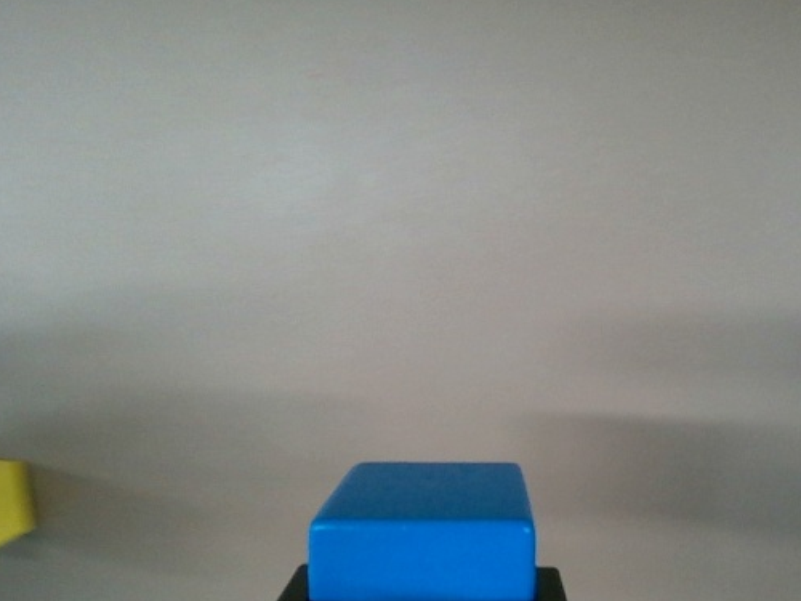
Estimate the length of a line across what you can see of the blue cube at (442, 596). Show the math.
Actual size: about 4.8 cm
Endpoints: (309, 596), (534, 596)
Size in pixels = 534 - 309 = 225 px
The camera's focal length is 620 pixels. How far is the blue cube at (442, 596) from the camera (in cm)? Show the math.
Distance from the camera = focal length * actual size / size in pixels = 620 * 4.8 / 225 = 13.2 cm
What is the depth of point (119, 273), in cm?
36.3
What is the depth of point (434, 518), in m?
0.132
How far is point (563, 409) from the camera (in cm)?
33.5
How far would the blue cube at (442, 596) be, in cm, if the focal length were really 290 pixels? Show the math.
Distance from the camera = focal length * actual size / size in pixels = 290 * 4.8 / 225 = 6.2 cm
